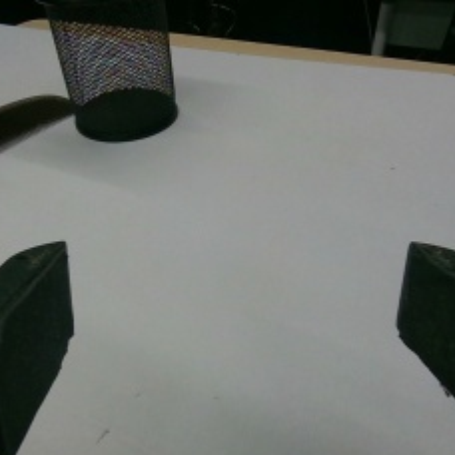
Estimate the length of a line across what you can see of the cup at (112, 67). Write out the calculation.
Real size ~ 7.6 cm
Edges: (62, 73), (170, 61)
Size in pixels = sqrt((170 - 62)**2 + (73 - 61)**2) = 109 px
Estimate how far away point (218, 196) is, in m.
0.266
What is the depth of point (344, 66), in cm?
40.1
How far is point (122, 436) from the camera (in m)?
0.160
